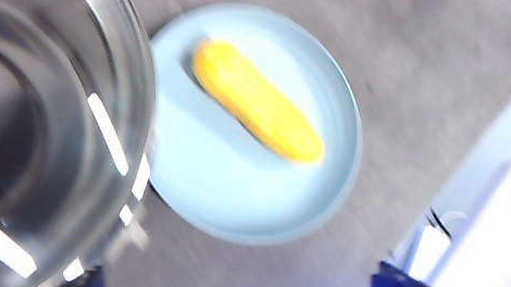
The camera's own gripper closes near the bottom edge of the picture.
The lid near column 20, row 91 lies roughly 27.3cm from the fingertips.
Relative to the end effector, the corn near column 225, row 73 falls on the left.
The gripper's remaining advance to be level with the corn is 28.0cm.
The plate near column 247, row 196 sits 27.3cm from the gripper's fingertips.
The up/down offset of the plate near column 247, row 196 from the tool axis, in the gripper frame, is 8.2cm down.
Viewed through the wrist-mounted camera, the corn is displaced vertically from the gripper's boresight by 1.4cm up.
